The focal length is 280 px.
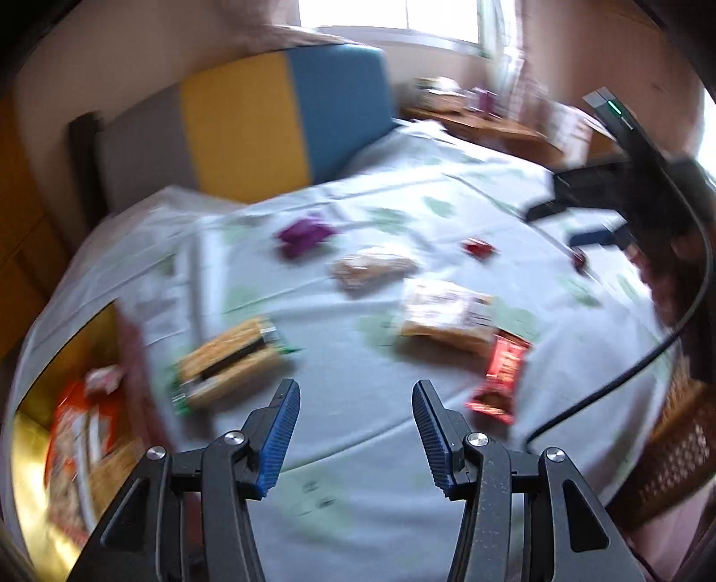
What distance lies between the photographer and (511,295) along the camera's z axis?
0.255 m

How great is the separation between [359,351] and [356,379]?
0.085 feet

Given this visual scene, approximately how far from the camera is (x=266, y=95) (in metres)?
0.661

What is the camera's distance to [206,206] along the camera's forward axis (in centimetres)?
67.5

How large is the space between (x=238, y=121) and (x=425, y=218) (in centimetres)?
76.1

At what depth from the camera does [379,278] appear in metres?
0.279

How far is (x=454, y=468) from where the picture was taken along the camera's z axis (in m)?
0.066

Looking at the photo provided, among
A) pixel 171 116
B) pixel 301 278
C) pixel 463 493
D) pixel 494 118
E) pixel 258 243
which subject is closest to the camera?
pixel 463 493

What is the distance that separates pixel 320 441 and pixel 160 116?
1038 mm

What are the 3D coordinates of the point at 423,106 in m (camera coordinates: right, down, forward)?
(0.317, -0.970, 1.003)

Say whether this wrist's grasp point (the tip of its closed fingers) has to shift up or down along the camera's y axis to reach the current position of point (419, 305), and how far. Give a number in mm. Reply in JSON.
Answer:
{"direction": "up", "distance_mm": 41}

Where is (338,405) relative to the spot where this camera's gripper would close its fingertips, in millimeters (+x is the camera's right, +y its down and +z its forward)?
(-13, 32, 62)

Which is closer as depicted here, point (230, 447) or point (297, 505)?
point (230, 447)

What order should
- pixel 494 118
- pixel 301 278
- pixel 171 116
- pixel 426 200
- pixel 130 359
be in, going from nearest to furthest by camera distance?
pixel 130 359, pixel 301 278, pixel 426 200, pixel 171 116, pixel 494 118

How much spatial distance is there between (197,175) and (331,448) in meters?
0.937

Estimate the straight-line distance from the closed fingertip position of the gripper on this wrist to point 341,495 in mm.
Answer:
84

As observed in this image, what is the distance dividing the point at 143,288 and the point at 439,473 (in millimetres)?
399

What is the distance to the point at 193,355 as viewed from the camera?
20.2cm

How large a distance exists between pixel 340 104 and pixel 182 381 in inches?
38.43

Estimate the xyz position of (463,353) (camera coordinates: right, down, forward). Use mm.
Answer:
(89, 33, 213)

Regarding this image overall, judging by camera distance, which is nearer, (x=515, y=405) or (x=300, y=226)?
(x=515, y=405)

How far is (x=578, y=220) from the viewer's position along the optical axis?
1.203ft

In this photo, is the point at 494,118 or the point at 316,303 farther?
the point at 494,118

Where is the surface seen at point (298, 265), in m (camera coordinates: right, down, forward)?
(-0.064, -0.052, 0.300)

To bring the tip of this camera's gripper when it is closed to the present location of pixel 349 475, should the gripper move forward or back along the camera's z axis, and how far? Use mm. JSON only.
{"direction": "forward", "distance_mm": 26}

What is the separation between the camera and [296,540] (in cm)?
12.7

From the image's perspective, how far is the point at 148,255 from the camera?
358 mm
